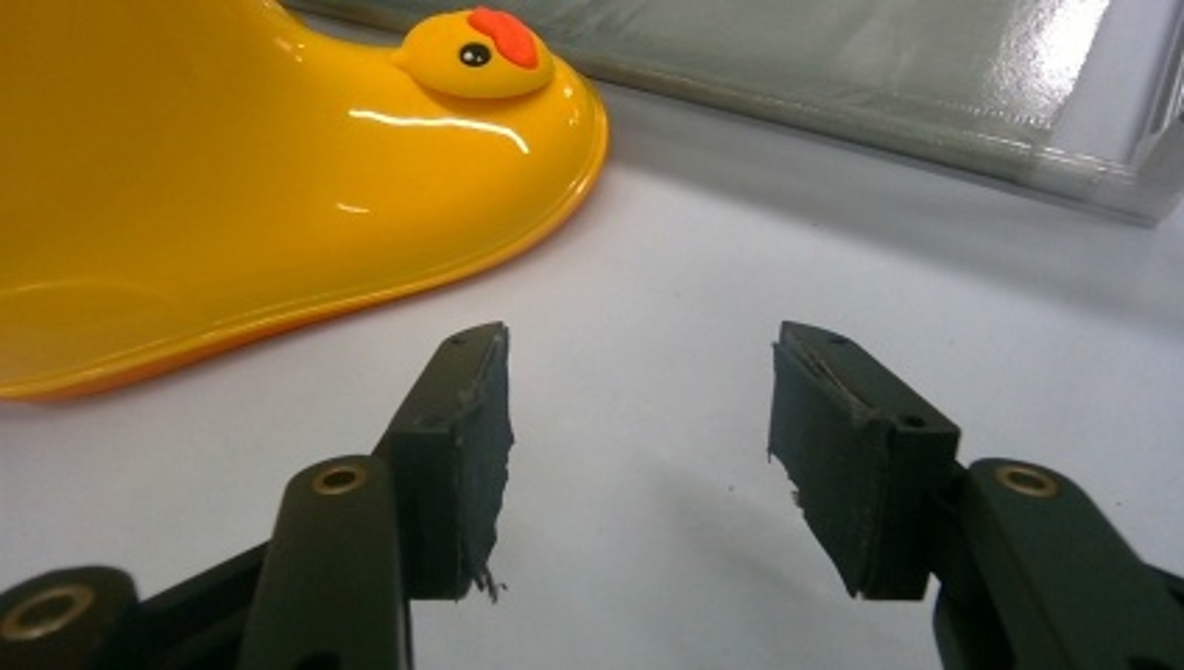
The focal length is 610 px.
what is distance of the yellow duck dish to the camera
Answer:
0.162 meters.
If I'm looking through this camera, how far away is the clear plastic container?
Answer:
0.197 meters.
